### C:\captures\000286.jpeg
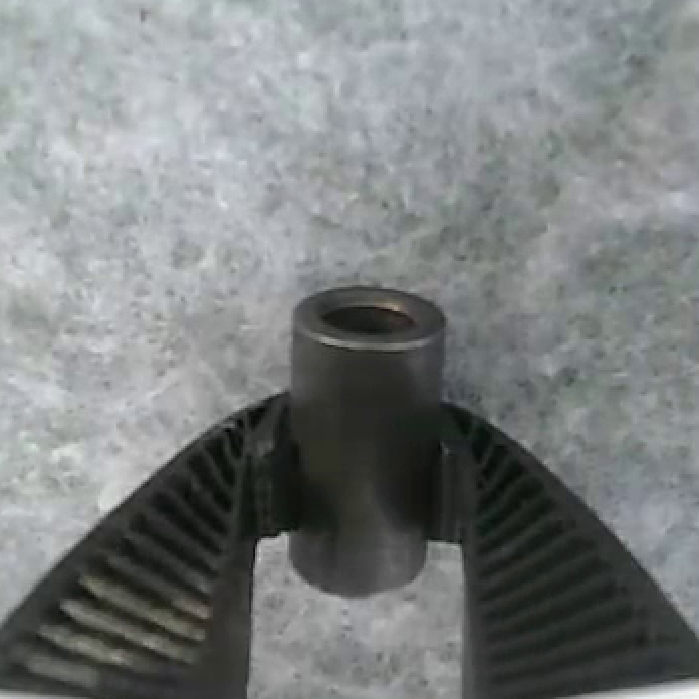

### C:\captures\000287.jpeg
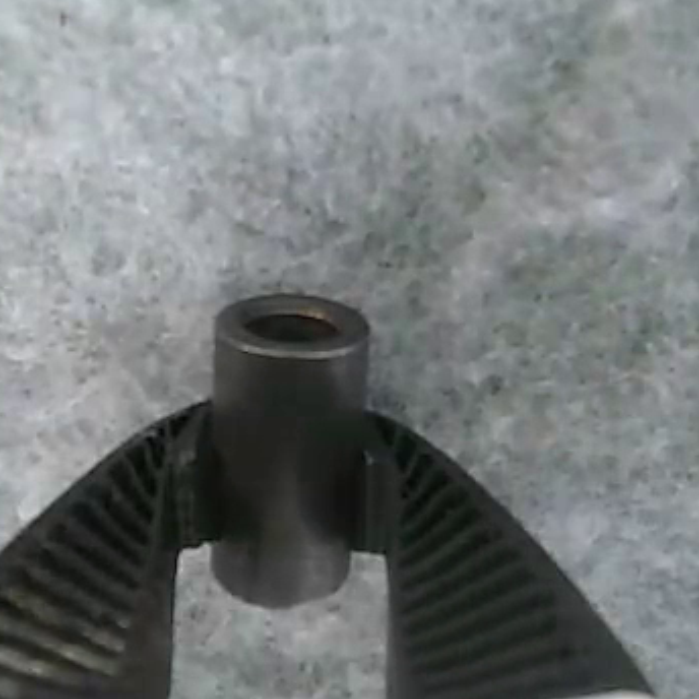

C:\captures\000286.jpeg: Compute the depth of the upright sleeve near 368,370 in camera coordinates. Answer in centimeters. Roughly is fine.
11
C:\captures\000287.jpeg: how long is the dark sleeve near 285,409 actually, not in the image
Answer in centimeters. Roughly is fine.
4
